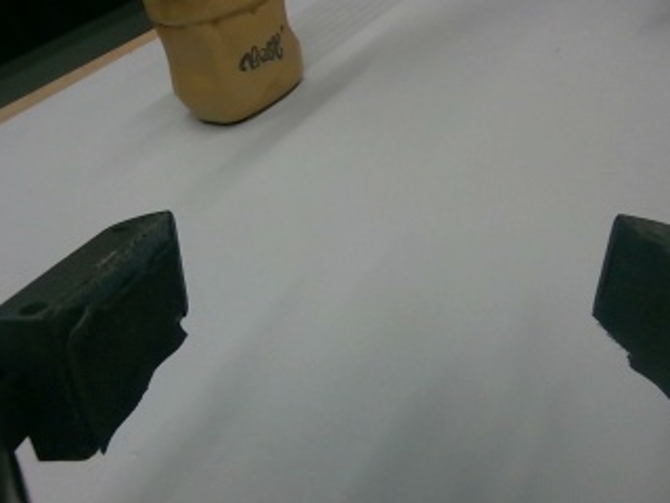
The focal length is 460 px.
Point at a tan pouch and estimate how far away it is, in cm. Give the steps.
Position in the image: (229, 40)
Edges: (171, 68), (287, 27)
Apparent size = √((287 − 171)² + (68 − 27)²) = 123 px
Real size ≈ 7.3 cm
Distance = focal length × real size / apparent size = 460 × 7.3 / 123 = 27.3 cm
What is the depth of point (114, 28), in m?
1.580
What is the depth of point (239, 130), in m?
0.276
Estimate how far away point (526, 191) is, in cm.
19.7
